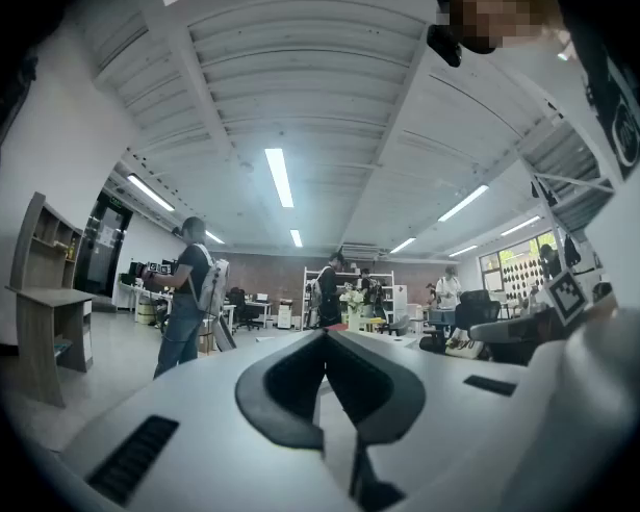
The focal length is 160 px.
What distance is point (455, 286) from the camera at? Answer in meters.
Roughly 2.796 m.
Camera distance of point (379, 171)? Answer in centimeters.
Roughly 197.4 cm.
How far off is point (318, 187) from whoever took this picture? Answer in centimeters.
Roughly 270.0 cm.
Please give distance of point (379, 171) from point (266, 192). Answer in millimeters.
Roughly 2044 mm.
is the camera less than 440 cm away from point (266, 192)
Yes.
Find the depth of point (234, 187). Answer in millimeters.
Roughly 2659 mm.
